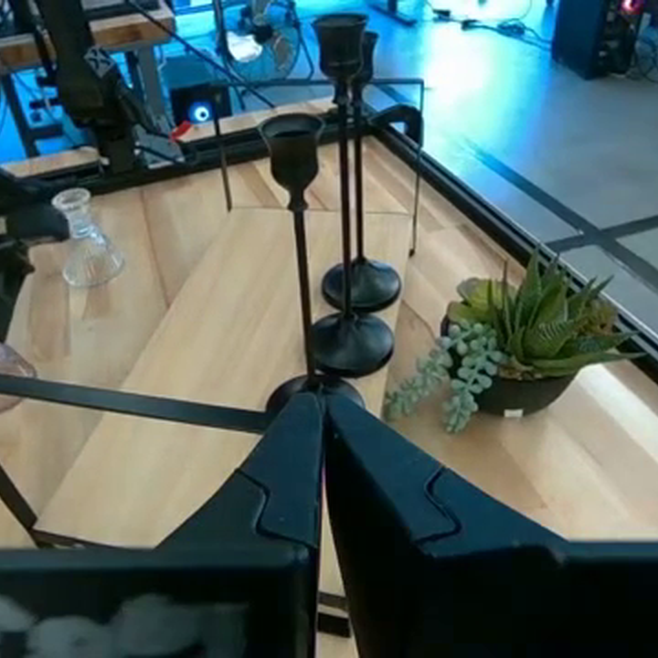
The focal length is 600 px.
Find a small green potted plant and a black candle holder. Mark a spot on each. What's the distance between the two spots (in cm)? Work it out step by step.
Small green potted plant: at (527, 331), depth: about 39.2 cm
Black candle holder: at (291, 130), depth: about 37.0 cm
Difference across the image: about 20.1 cm
Depth difference = 39.2 - 37.0 = 2.2 cm
Total distance = sqrt(difference across the image^2 + depth difference^2) = sqrt(20.1^2 + 2.2^2) = 20.2 cm
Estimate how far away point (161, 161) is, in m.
0.83
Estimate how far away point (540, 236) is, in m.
2.12
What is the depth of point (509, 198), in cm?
233.9
